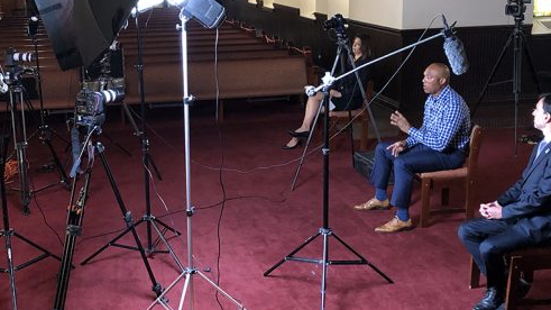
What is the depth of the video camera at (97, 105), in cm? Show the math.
Edge pixels: (76, 98), (123, 98)
Real span parallel to the image plane ≈ 23.6 cm
Span in the image = 123 - 76 = 47 px
Focal length ≈ 670 px
Distance = focal length * real span / span in the image = 670 * 23.6 / 47 = 336.4 cm
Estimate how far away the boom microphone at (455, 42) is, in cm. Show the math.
Edge pixels: (443, 15), (462, 74)
Real span parallel to the image plane ≈ 32.1 cm
Span in the image = sqrt((462 - 443)^2 + (74 - 15)^2) = 62 px
Distance = focal length * real span / span in the image = 670 * 32.1 / 62 = 346.9 cm
